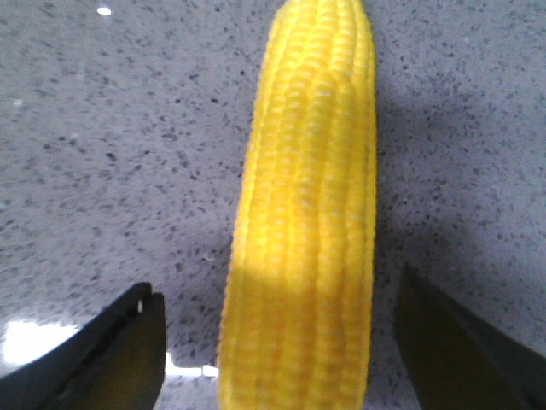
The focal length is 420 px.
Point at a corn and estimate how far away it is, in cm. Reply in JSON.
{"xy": [294, 345], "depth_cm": 12.8}
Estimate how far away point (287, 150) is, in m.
0.14
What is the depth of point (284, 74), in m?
0.15
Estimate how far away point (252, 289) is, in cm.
13.5
